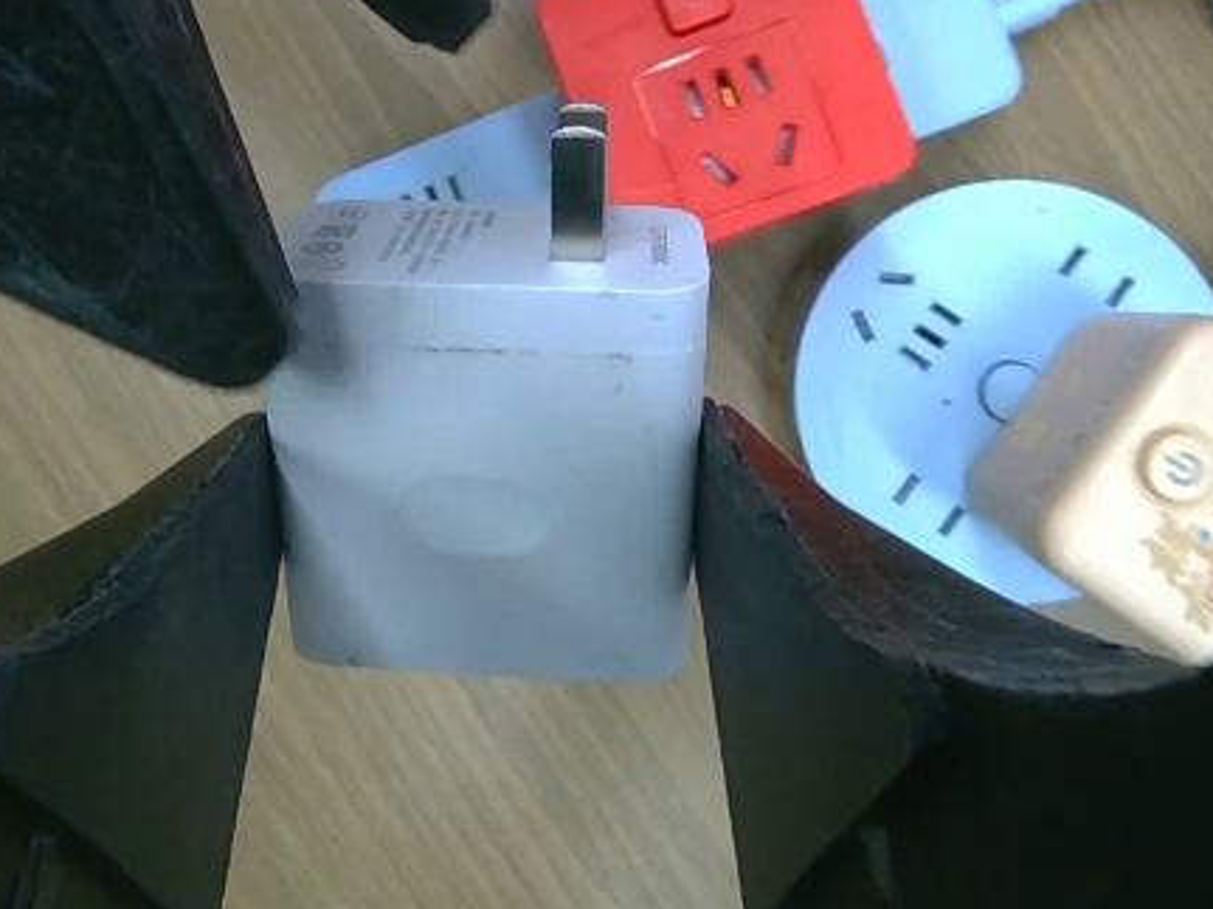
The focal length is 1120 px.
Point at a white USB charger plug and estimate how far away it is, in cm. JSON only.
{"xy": [488, 389], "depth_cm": 12.8}
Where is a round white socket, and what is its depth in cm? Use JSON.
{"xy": [947, 310], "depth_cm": 26.1}
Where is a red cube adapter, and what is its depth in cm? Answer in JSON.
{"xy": [733, 60], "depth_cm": 21.1}
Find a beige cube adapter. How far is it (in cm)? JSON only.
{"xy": [1177, 465], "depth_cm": 19.7}
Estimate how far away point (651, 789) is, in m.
0.298
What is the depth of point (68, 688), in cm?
7.9
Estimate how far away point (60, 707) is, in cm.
7.8
